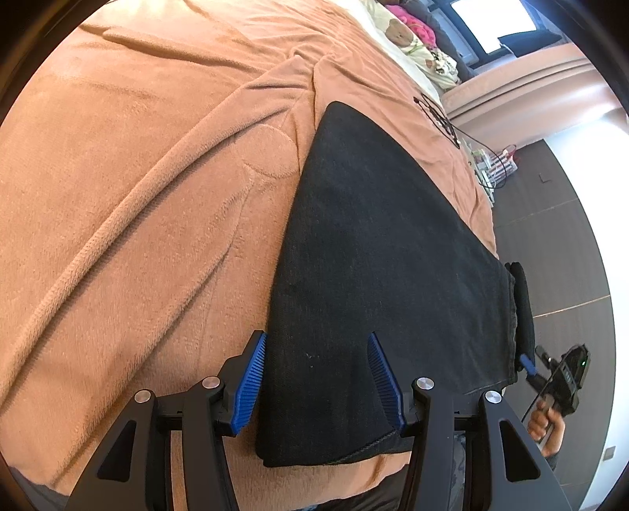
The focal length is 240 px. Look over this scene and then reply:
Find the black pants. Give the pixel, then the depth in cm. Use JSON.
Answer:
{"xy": [385, 256], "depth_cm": 17.1}

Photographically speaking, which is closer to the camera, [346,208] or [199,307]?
[199,307]

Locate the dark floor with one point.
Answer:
(558, 235)

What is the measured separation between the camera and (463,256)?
0.864ft

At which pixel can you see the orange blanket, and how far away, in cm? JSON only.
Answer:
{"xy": [138, 197], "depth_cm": 8.7}

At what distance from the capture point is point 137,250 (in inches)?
3.52

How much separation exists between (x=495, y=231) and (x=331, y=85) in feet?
5.722

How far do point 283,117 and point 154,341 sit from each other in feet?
0.618

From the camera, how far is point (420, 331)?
0.175 metres

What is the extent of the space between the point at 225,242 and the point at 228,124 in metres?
0.082

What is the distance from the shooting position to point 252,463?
95 millimetres

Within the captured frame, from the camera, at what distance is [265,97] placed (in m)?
0.164

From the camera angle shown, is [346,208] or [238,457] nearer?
[238,457]

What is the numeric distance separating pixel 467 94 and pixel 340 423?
1.791 meters

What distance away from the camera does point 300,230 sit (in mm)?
138

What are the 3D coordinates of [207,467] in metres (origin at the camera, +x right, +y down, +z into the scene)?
(-0.025, 0.046, 0.039)

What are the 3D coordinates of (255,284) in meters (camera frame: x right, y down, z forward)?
(-0.032, 0.007, 0.129)

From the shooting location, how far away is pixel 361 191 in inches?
6.95

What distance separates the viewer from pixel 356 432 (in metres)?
0.116

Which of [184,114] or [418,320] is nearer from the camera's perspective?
[184,114]
